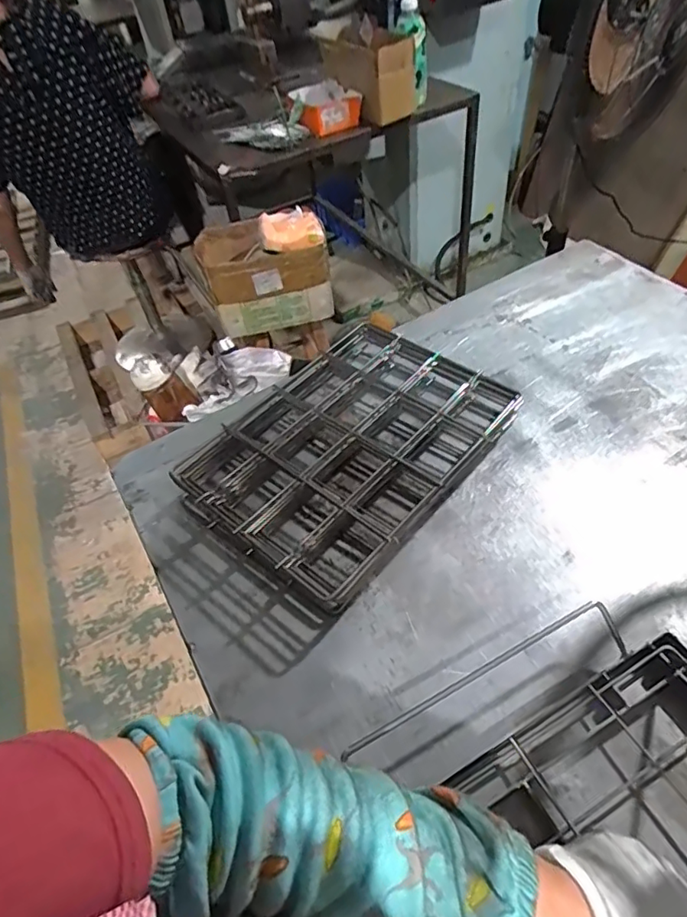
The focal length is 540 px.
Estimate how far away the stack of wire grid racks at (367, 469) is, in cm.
60.2
